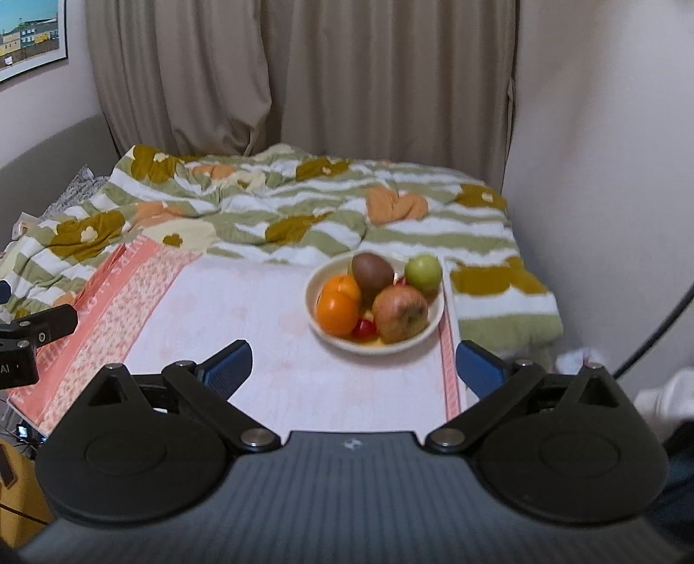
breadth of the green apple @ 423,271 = 0.051 meters
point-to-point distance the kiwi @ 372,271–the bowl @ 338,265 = 0.096 meters
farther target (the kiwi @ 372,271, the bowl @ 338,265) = the bowl
